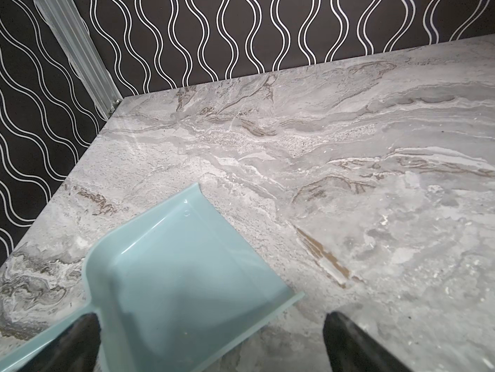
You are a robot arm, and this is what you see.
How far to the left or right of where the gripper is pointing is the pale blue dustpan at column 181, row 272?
Close to 2.3 centimetres left.
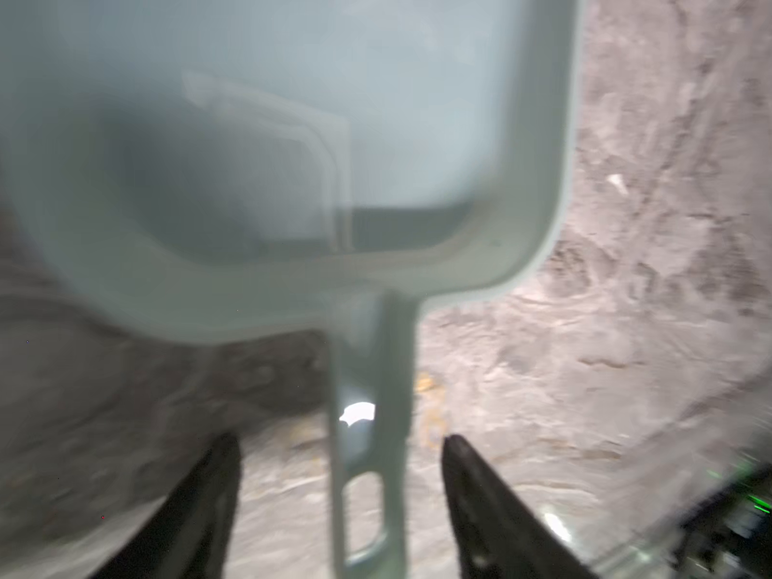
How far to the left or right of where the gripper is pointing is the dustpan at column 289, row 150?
Close to 1.3 centimetres left.
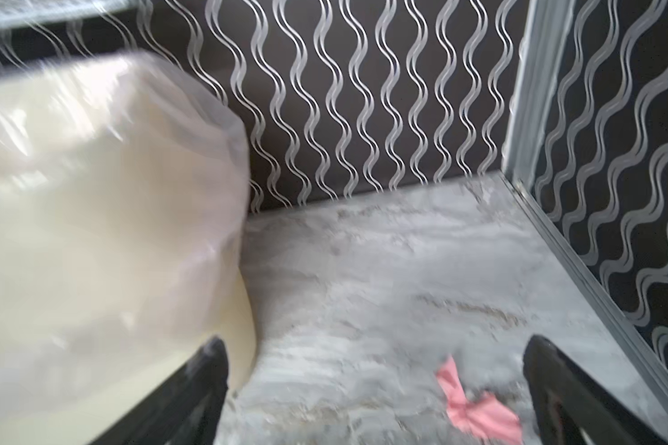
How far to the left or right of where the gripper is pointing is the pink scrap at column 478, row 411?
Close to 8.8 centimetres right.
